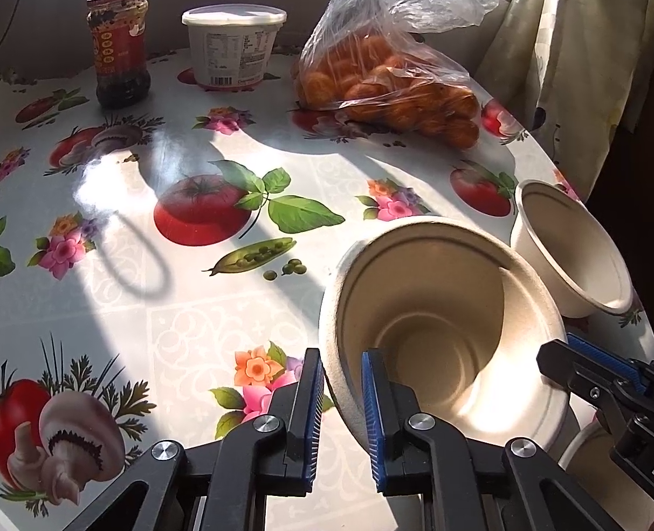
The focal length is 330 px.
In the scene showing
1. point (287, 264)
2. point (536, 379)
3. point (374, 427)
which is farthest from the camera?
point (287, 264)

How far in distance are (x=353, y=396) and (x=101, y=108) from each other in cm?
38.3

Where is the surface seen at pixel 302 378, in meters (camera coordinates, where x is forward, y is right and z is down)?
(0.100, -0.008, 0.035)

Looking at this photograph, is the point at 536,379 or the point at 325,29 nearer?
the point at 536,379

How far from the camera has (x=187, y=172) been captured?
23.1 centimetres

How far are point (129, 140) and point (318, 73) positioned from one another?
0.191 meters

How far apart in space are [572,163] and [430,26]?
353 mm

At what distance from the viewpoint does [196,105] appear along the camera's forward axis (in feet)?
0.966

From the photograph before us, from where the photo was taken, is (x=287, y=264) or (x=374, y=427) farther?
(x=287, y=264)

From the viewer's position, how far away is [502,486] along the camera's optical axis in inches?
2.30

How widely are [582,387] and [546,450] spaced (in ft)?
0.105

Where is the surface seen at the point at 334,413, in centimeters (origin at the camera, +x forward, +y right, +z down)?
(15.0, 0.3, 7.2)

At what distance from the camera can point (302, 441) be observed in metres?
0.074

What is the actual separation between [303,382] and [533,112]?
557 millimetres

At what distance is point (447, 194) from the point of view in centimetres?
27.2

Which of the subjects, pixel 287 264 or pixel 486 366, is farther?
pixel 287 264

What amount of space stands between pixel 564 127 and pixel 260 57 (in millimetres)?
455

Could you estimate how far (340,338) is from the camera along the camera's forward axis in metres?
0.125

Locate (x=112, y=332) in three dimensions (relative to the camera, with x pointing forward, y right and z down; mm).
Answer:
(151, -117, 35)

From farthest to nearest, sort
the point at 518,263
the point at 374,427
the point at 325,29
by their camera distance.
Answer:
the point at 325,29 > the point at 518,263 > the point at 374,427

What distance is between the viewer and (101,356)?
0.142m

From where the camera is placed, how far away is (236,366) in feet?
0.511

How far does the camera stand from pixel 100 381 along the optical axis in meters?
0.134
